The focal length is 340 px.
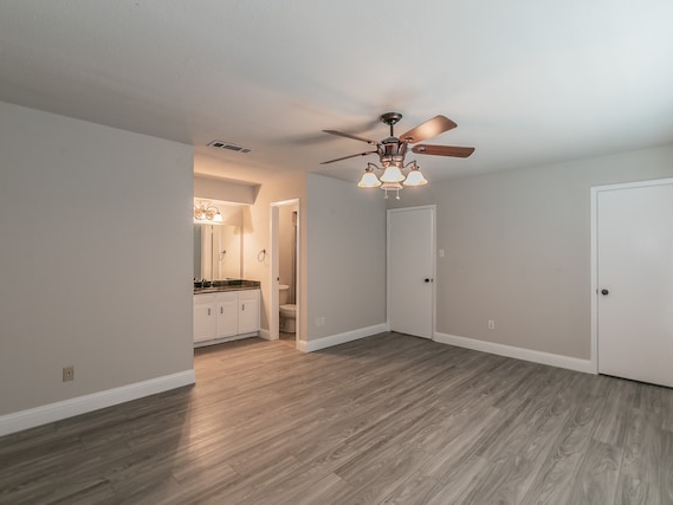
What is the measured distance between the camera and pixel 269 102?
8.26 ft

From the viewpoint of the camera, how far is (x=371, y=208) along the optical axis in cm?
567

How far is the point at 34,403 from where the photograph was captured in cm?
271

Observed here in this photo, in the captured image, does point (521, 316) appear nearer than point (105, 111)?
No

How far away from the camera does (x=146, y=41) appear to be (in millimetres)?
1829

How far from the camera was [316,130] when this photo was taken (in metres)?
3.08

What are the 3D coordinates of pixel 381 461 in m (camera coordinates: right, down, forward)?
(0.30, 1.40, 2.27)

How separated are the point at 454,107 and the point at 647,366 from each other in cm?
345

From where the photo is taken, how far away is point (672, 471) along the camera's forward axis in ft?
7.11

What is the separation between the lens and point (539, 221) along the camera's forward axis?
428cm

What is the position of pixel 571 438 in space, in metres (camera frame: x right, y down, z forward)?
(1.77, 1.39, 2.56)

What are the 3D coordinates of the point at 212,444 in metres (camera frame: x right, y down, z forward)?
(-0.90, 1.39, 2.47)

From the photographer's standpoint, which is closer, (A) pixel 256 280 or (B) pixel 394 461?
(B) pixel 394 461

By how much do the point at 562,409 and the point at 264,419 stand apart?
102 inches

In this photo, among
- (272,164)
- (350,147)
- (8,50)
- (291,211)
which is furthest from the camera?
(291,211)

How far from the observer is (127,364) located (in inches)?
125

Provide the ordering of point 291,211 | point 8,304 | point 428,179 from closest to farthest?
1. point 8,304
2. point 428,179
3. point 291,211

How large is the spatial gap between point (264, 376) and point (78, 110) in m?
3.02

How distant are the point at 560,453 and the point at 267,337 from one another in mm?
4060

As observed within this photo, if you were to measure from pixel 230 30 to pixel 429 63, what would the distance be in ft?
3.70

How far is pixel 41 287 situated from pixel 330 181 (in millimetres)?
3493

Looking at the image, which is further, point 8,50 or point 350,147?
point 350,147

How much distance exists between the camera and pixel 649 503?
6.24ft
